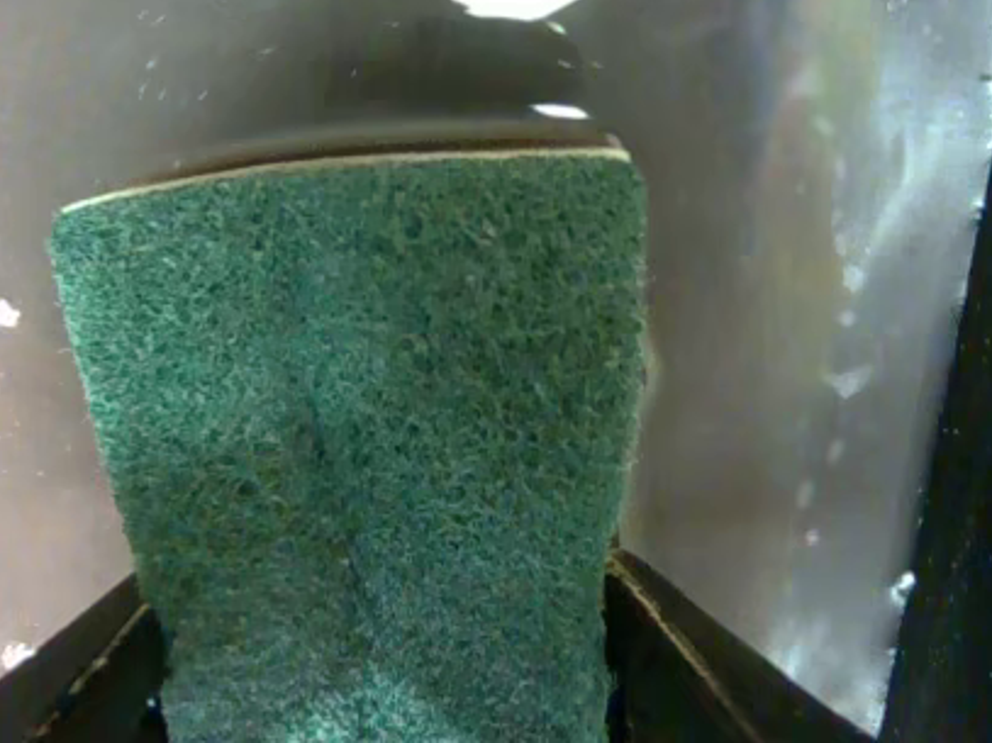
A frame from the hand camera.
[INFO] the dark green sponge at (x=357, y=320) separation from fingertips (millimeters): 39
